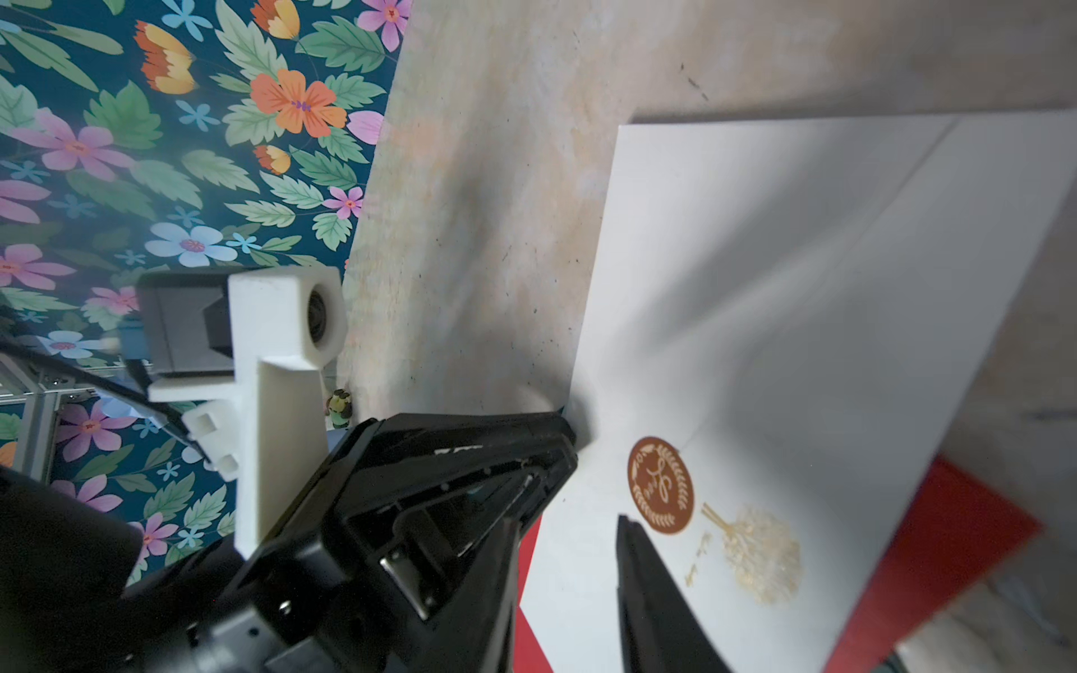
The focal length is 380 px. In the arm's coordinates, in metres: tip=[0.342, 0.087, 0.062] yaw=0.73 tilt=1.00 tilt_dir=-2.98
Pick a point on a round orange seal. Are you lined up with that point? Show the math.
Round orange seal: at (659, 482)
Where the gripper would land if it went straight down: (681, 490)
Error right in the picture ≈ -0.009 m
Error up in the picture ≈ 0.000 m
Picture right, in the arm's axes = (cos(yaw), sin(yaw)) = (cos(0.73), sin(0.73)) = (0.745, 0.667)
Picture up, in the arm's axes = (-sin(yaw), cos(yaw)) = (-0.667, 0.745)
Move = error right × picture right + error up × picture up = -0.009 × (0.745, 0.667) + 0.000 × (-0.667, 0.745) = (-0.007, -0.006) m
Target = tip + move = (0.342, 0.087) + (-0.007, -0.006) = (0.335, 0.081) m
Length of the move = √((-0.007)² + (-0.006)²) = 0.009 m
Lined up (within 0.02 m)? 0.009 < 0.02, so yes
